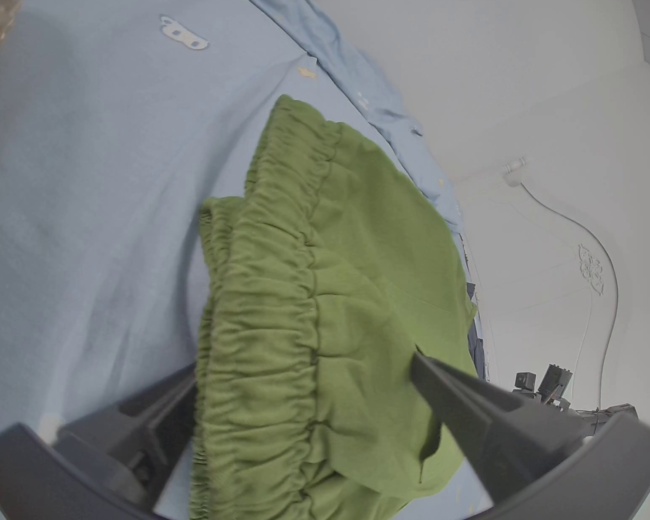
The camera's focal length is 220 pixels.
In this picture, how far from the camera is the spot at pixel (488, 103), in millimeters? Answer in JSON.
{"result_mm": 1077}
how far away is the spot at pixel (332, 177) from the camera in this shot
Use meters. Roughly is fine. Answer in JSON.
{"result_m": 0.10}
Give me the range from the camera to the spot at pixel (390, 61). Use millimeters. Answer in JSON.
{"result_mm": 982}
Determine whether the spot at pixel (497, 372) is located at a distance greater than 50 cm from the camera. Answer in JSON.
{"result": true}
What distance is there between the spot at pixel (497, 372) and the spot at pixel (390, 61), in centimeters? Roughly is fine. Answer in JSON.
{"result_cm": 169}
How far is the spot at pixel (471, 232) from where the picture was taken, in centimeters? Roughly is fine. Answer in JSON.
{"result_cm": 102}
